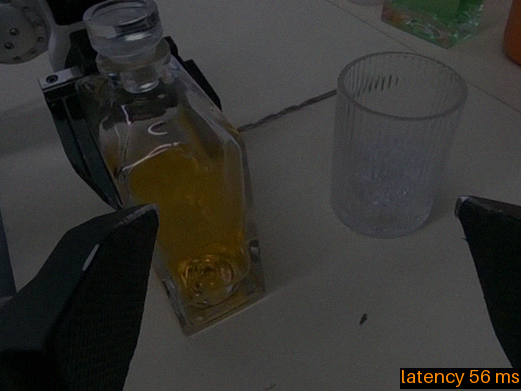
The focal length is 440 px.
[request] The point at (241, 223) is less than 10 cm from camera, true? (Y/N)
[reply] N
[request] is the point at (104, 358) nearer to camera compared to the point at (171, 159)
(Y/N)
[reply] Y
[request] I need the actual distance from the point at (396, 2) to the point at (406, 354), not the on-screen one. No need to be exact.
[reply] 37 cm
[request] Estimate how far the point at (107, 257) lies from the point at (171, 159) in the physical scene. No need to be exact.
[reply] 10 cm
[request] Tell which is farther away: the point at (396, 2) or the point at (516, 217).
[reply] the point at (396, 2)
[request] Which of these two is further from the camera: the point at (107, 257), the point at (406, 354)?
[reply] the point at (406, 354)
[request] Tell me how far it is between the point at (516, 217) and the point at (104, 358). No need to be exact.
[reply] 8 cm
